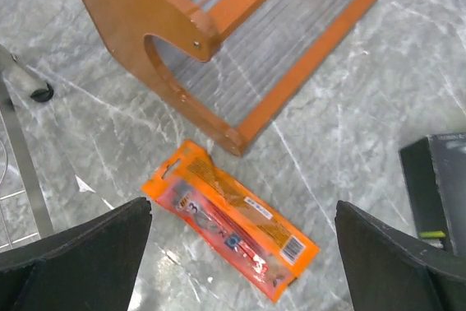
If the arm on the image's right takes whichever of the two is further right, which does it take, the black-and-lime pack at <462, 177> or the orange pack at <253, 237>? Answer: the black-and-lime pack
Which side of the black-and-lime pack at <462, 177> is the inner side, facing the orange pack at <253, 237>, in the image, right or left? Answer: left
